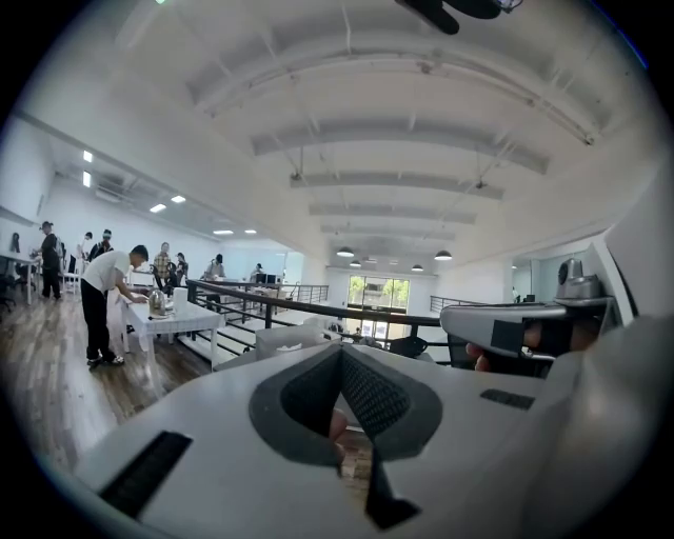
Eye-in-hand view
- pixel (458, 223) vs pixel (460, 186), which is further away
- That would be pixel (458, 223).
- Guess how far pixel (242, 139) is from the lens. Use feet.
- 6.9 ft, roughly.
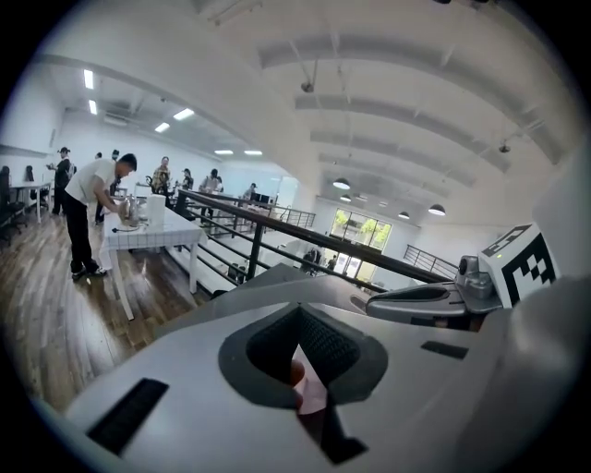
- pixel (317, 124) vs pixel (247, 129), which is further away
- That would be pixel (317, 124).
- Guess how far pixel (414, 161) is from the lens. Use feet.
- 10.4 ft, roughly.
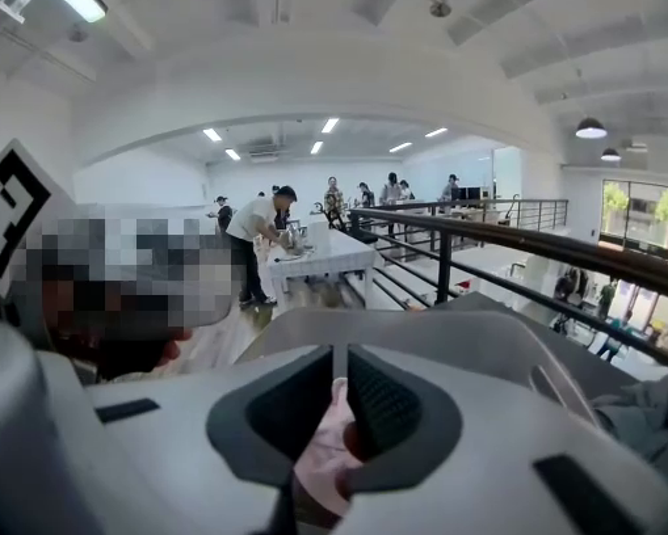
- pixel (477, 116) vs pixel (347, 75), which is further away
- That would be pixel (477, 116).
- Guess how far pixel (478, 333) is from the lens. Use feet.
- 0.8 ft, roughly.
